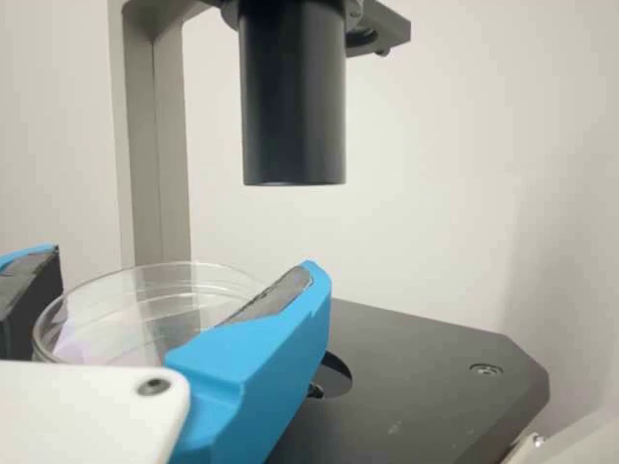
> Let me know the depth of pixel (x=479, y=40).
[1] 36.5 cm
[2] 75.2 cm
[1]
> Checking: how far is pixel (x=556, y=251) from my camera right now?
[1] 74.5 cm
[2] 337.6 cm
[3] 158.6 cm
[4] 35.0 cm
[4]
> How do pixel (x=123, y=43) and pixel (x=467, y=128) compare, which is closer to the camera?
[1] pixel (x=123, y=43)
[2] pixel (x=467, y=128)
[1]
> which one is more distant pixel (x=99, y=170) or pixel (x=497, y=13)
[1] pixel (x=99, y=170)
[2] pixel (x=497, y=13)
[1]
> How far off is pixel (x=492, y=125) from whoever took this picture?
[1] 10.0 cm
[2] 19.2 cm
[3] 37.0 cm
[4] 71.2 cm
[3]
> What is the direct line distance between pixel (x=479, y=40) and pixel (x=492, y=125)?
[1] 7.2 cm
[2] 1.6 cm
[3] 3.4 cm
[1]
